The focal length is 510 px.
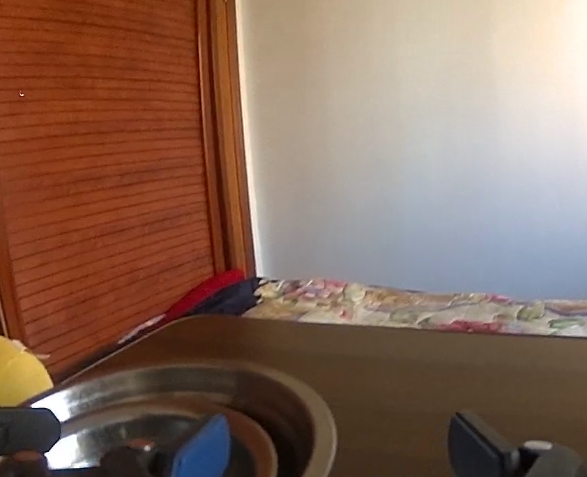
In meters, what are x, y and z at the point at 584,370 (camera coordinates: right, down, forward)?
(0.229, 0.100, 0.350)

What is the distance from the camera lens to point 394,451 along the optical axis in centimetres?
29.2

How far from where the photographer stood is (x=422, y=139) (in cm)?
209.7

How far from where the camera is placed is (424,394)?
1.182ft

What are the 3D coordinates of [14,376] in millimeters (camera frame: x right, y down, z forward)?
(-443, 199, 702)

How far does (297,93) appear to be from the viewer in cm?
234.3

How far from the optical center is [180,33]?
51.14 inches

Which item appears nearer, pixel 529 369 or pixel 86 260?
pixel 529 369

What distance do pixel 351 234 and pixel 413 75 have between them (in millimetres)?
764

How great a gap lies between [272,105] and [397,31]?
691 millimetres

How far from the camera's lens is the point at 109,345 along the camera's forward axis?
1102 mm

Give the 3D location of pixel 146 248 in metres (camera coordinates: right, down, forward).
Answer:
(-0.358, 0.019, 1.220)

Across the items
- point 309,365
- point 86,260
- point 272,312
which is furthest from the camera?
point 272,312

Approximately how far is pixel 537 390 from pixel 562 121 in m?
1.806

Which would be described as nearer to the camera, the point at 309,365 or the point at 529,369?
the point at 529,369

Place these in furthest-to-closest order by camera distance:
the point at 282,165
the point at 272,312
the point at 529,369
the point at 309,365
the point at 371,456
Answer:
1. the point at 282,165
2. the point at 272,312
3. the point at 309,365
4. the point at 529,369
5. the point at 371,456

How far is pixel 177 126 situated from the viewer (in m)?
1.312

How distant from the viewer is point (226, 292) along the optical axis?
4.512ft

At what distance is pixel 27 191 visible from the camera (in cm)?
92.1

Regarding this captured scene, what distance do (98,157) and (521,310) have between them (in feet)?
3.624

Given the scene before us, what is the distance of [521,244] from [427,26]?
0.995m

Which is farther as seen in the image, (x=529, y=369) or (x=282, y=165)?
(x=282, y=165)

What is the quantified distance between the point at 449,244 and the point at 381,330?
1.719m
